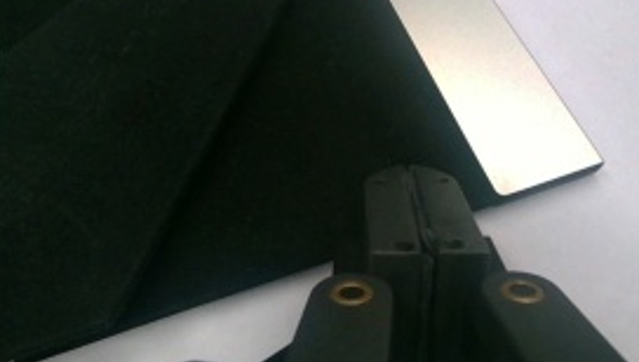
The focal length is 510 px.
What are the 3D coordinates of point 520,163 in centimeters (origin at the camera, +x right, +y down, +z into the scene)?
(4.9, -0.4, 12.1)

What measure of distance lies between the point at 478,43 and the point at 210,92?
0.247 ft

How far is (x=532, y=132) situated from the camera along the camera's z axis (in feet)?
0.412

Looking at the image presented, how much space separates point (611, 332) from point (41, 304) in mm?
109

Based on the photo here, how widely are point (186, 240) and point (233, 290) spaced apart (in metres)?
0.013

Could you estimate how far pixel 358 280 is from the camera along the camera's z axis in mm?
72

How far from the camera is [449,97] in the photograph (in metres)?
0.118

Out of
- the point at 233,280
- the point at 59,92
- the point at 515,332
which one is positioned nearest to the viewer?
the point at 515,332

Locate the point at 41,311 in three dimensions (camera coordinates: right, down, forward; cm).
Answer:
(-4.6, 2.1, 8.8)

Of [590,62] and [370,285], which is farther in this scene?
[590,62]

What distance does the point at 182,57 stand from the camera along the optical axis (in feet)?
0.401

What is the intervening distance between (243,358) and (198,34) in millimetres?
78

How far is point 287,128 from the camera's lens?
0.364 ft

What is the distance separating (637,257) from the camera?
110 millimetres

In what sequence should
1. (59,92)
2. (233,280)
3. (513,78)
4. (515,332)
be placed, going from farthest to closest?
(513,78) > (59,92) > (233,280) > (515,332)

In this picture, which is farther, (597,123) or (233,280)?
(597,123)

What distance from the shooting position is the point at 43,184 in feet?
0.325

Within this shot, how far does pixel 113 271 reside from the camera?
0.091 metres

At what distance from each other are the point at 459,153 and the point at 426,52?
0.110 feet

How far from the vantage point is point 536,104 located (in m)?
0.130

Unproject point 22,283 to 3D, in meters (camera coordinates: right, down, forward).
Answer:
(-0.050, 0.017, 0.090)

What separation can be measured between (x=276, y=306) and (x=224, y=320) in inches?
0.55

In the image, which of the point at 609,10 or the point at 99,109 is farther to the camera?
the point at 609,10
